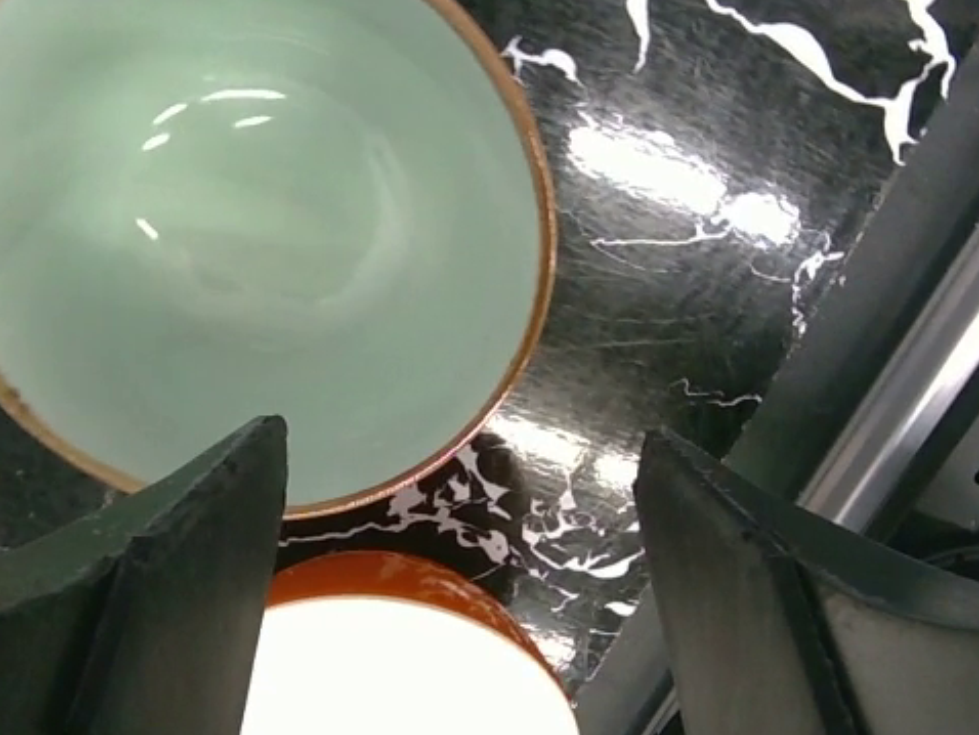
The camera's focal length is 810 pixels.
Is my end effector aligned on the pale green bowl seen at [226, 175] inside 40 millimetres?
No.
